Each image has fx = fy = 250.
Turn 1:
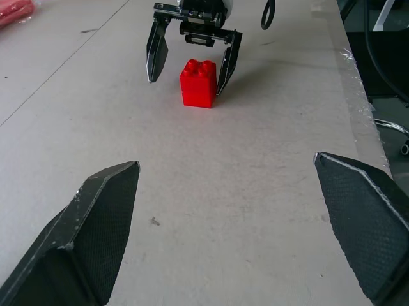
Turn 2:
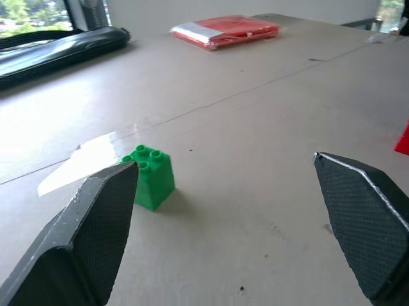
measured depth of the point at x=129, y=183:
9cm.
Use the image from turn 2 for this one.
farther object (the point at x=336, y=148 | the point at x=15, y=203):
The point at x=336, y=148.
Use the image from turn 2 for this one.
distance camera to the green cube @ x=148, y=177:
18cm.
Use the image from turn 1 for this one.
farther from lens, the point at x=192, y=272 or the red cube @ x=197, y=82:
The red cube @ x=197, y=82.
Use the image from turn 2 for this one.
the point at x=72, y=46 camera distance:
48cm.
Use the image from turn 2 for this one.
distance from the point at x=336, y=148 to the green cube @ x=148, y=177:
18cm.
